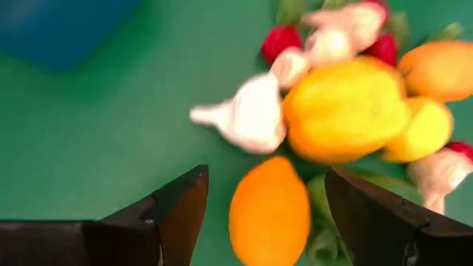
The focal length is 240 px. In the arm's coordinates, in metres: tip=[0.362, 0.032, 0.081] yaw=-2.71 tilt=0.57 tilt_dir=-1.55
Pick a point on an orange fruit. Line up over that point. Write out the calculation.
Orange fruit: at (270, 210)
Where the gripper would land: (224, 176)
Error right in the image ≈ 0.018 m
Error up in the image ≈ -0.020 m
Image right, in the arm's axes = (cos(yaw), sin(yaw)) = (cos(-2.71), sin(-2.71)) = (-0.908, -0.418)
Image up, in the arm's axes = (-sin(yaw), cos(yaw)) = (0.418, -0.908)
Move = error right × image right + error up × image up = 0.018 × (-0.908, -0.418) + (-0.020) × (0.418, -0.908) = (-0.025, 0.011) m
Target = tip + move = (0.362, 0.032) + (-0.025, 0.011) = (0.337, 0.043) m
Length of the move = √((-0.025)² + 0.011²) = 0.027 m
Lined up to begin with (within 0.02 m)? 0.027 ≥ 0.02, so no
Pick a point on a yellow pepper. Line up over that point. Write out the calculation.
Yellow pepper: at (344, 107)
Where the gripper would land: (224, 176)
Error right in the image ≈ 0.067 m
Error up in the image ≈ 0.044 m
Image right, in the arm's axes = (cos(yaw), sin(yaw)) = (cos(-2.71), sin(-2.71)) = (-0.908, -0.418)
Image up, in the arm's axes = (-sin(yaw), cos(yaw)) = (0.418, -0.908)
Move = error right × image right + error up × image up = 0.067 × (-0.908, -0.418) + 0.044 × (0.418, -0.908) = (-0.042, -0.068) m
Target = tip + move = (0.362, 0.032) + (-0.042, -0.068) = (0.320, -0.036) m
Length of the move = √((-0.042)² + (-0.068)²) = 0.080 m
Lined up to begin with (within 0.02 m)? 0.080 ≥ 0.02, so no
